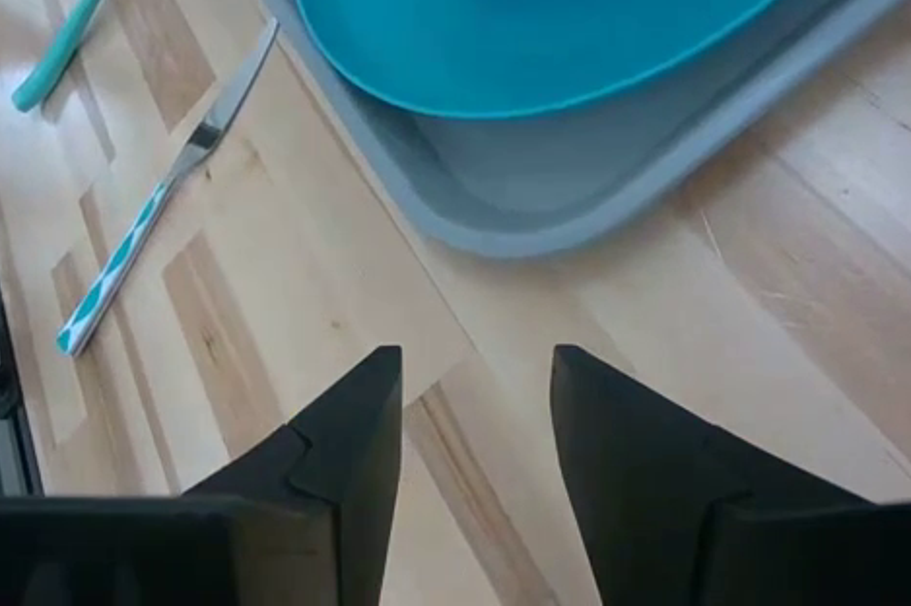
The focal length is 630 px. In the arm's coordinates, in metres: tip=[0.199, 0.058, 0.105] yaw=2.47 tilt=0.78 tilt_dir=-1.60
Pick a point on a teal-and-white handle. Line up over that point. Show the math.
Teal-and-white handle: pixel (78, 327)
Going straight down, the gripper lands at: (635, 388)
Offset right in the image ~ -0.317 m
Offset up in the image ~ 0.042 m
Image right, in the arm's axes = (cos(yaw), sin(yaw)) = (cos(2.47), sin(2.47)) = (-0.783, 0.622)
Image up, in the arm's axes = (-sin(yaw), cos(yaw)) = (-0.622, -0.783)
Move = offset right * image right + offset up * image up = -0.317 * (-0.783, 0.622) + 0.042 * (-0.622, -0.783) = (0.222, -0.230) m
Target = tip + move = (0.199, 0.058) + (0.222, -0.230) = (0.421, -0.172) m
Distance to move = sqrt(0.222**2 + (-0.230)**2) = 0.320 m
Lined up before moving (within 0.02 m)? 0.320 >= 0.02, so no
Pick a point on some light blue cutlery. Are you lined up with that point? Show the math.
Light blue cutlery: pixel (208, 133)
Going straight down, the gripper lands at: (635, 388)
Offset right in the image ~ -0.225 m
Offset up in the image ~ 0.148 m
Image right, in the arm's axes = (cos(yaw), sin(yaw)) = (cos(2.47), sin(2.47)) = (-0.783, 0.622)
Image up, in the arm's axes = (-sin(yaw), cos(yaw)) = (-0.622, -0.783)
Move = offset right * image right + offset up * image up = -0.225 * (-0.783, 0.622) + 0.148 * (-0.622, -0.783) = (0.084, -0.256) m
Target = tip + move = (0.199, 0.058) + (0.084, -0.256) = (0.283, -0.198) m
Distance to move = sqrt(0.084**2 + (-0.256)**2) = 0.269 m
Lined up (within 0.02 m)? 0.269 >= 0.02, so no
